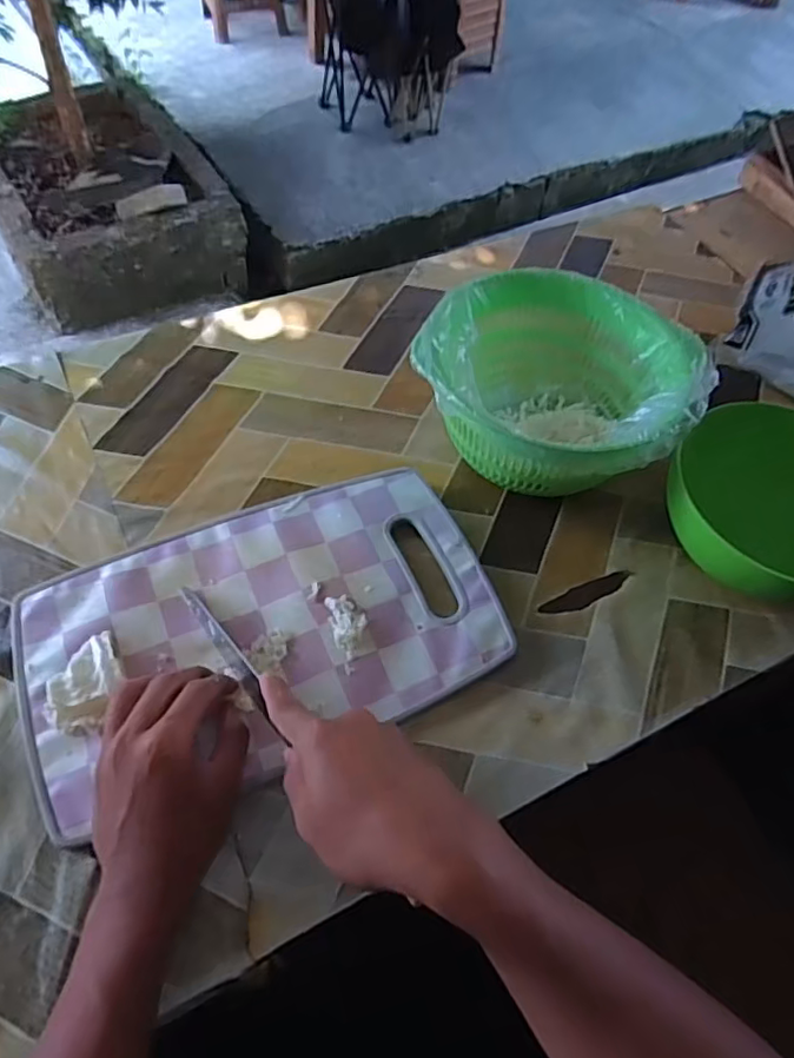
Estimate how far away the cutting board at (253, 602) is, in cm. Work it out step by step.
Endpoints: (25, 732), (476, 554)
Physical span ≈ 38.0 cm
Apparent span = sqrt((476 - 25)^2 + (732 - 554)^2) = 485 px
Focal length ≈ 660 px
Distance = focal length * physical span / apparent span = 660 * 38.0 / 485 = 51.7 cm
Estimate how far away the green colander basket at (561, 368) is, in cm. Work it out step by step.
Endpoints: (411, 366), (715, 366)
Physical span ≈ 27.7 cm
Apparent span = 715 - 411 = 304 px
Distance = focal length * physical span / apparent span = 660 * 27.7 / 304 = 60.1 cm
